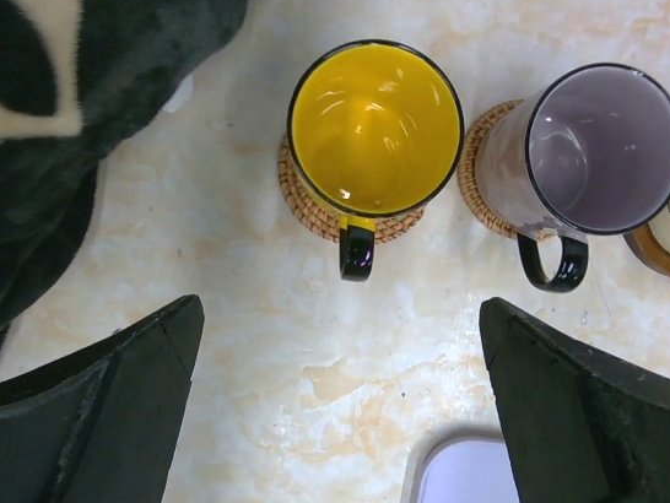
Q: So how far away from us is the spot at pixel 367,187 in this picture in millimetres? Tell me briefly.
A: Roughly 320 mm.
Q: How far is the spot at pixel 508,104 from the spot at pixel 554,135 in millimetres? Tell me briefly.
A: roughly 37 mm
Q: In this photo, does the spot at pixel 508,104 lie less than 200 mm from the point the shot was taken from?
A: nope
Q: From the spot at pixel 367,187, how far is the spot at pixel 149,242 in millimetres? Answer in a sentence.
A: The distance is about 150 mm.
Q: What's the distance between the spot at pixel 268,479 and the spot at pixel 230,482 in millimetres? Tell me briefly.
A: Just about 26 mm.
